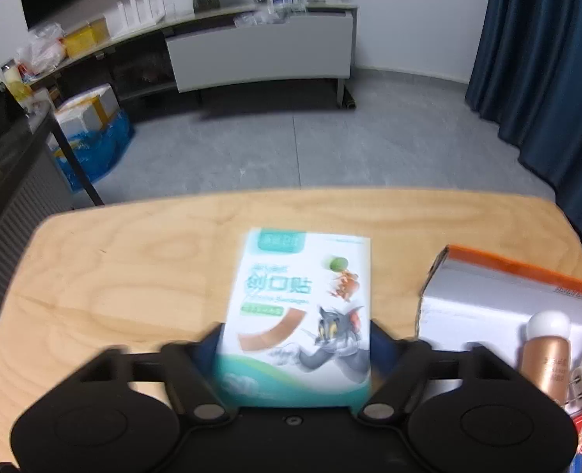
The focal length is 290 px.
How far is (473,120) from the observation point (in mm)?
1123

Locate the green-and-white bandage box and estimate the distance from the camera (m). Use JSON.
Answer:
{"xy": [298, 316], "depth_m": 0.114}

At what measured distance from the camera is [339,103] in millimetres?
1106

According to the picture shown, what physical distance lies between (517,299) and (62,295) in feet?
1.091

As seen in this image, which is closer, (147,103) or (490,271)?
(490,271)

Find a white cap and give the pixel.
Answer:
[549, 325]

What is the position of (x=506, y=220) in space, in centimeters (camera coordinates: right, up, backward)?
(19.4, 1.8, -21.0)

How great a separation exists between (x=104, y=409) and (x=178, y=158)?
1020 mm

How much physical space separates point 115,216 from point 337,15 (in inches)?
36.71

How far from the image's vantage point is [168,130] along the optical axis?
1.088m

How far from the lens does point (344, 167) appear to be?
868 mm

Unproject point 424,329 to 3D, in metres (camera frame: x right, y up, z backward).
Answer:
(0.080, -0.054, -0.154)

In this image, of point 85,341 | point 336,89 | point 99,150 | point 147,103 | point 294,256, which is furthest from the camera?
point 147,103

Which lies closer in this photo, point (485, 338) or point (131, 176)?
point (485, 338)

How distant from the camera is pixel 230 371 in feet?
0.331

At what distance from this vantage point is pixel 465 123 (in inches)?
43.12

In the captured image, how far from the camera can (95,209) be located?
239 millimetres

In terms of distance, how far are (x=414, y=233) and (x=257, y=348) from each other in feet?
0.482

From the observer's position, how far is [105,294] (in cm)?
18.0
